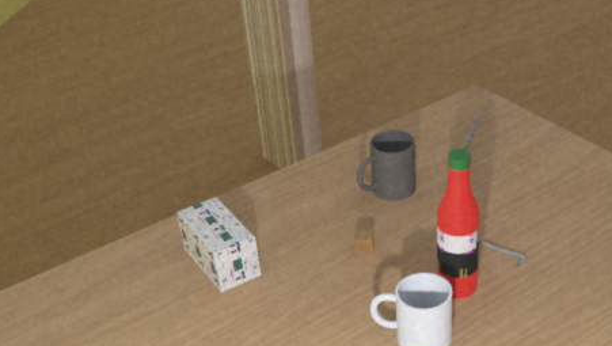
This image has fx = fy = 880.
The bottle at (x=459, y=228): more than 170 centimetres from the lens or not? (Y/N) N.
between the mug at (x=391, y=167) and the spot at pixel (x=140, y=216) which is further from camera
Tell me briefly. I think the spot at pixel (x=140, y=216).
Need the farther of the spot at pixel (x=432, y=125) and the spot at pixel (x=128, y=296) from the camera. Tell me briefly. The spot at pixel (x=432, y=125) is the farther one.
